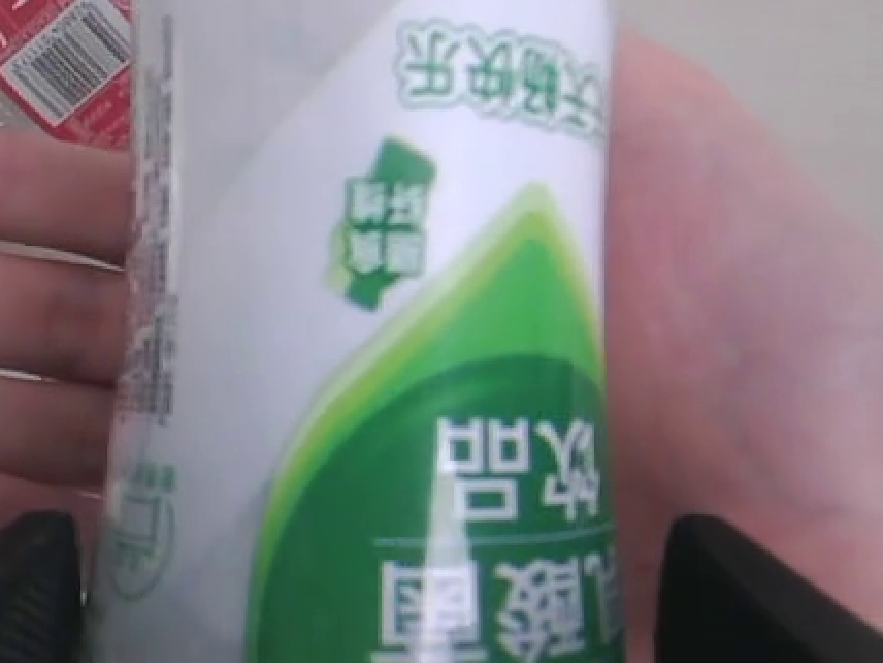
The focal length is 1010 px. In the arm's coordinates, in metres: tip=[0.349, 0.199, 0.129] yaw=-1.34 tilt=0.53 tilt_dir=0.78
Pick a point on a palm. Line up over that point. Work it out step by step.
Palm: pixel (764, 325)
Where the gripper would land: (381, 590)
Offset right in the image ≈ 0.046 m
Offset up in the image ≈ 0.032 m
Image right, in the arm's axes = (cos(yaw), sin(yaw)) = (cos(-1.34), sin(-1.34)) = (0.229, -0.973)
Image up, in the arm's axes = (-sin(yaw), cos(yaw)) = (0.973, 0.229)
Move = offset right · image right + offset up · image up = 0.046 · (0.229, -0.973) + 0.032 · (0.973, 0.229) = (0.042, -0.037) m
Target = tip + move = (0.349, 0.199) + (0.042, -0.037) = (0.391, 0.162) m
Length of the move = √(0.042² + (-0.037)²) = 0.056 m
Lined up before moving (within 0.02 m)? 0.056 ≥ 0.02, so no
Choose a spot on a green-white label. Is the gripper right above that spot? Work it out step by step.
Green-white label: pixel (393, 368)
Where the gripper would land: (381, 590)
Offset right in the image ≈ 0.009 m
Offset up in the image ≈ 0.025 m
Image right, in the arm's axes = (cos(yaw), sin(yaw)) = (cos(-1.34), sin(-1.34)) = (0.229, -0.973)
Image up, in the arm's axes = (-sin(yaw), cos(yaw)) = (0.973, 0.229)
Move = offset right · image right + offset up · image up = 0.009 · (0.229, -0.973) + 0.025 · (0.973, 0.229) = (0.026, -0.003) m
Target = tip + move = (0.349, 0.199) + (0.026, -0.003) = (0.375, 0.196) m
Length of the move = √(0.026² + (-0.003)²) = 0.026 m
Lined up (within 0.02 m)? 0.026 ≥ 0.02, so no
